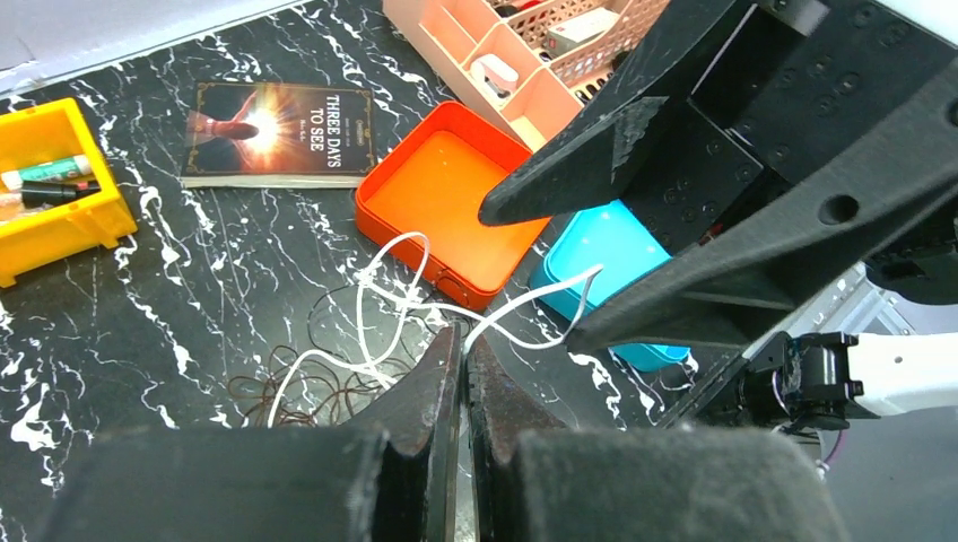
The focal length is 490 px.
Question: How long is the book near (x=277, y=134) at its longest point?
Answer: Best guess, 0.204 m.

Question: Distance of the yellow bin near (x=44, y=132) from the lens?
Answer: Close to 0.456 m.

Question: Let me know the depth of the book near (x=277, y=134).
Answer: The book near (x=277, y=134) sits about 0.562 m away.

